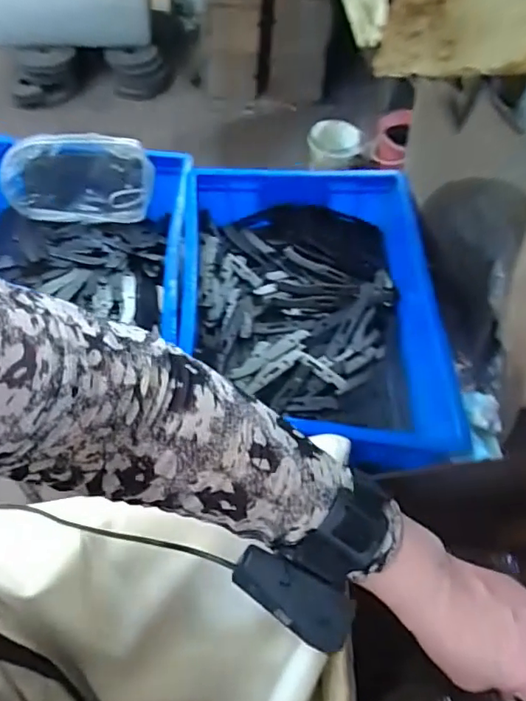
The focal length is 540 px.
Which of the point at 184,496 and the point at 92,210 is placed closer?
the point at 184,496

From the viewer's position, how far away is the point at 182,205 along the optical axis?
0.725 m

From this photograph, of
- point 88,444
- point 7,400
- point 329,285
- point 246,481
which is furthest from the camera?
point 329,285

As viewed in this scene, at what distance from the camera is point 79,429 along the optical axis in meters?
0.241

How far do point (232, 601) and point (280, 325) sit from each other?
1.327 feet

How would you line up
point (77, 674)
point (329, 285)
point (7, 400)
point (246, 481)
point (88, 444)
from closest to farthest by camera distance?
point (7, 400), point (88, 444), point (246, 481), point (77, 674), point (329, 285)

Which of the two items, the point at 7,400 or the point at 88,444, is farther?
the point at 88,444

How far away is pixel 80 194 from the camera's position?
0.756m

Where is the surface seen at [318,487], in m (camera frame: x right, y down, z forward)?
(0.030, 0.077, 0.299)

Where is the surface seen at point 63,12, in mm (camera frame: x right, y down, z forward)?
(-692, -1159, 1904)

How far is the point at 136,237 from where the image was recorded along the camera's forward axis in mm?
774

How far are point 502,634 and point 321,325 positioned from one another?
460mm

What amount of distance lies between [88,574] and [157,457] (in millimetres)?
141

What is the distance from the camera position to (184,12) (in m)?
2.473

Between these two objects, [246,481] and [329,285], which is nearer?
[246,481]

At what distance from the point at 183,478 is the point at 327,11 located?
220.2 cm

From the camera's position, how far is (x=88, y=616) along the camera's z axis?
1.140 ft

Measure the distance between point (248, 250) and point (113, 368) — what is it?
0.535 m

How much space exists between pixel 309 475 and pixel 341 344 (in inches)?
16.43

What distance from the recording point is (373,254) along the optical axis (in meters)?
0.774

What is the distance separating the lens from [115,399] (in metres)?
0.250

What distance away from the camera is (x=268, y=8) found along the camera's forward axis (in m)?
2.184

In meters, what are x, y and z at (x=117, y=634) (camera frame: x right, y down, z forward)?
(-0.099, 0.193, 0.351)
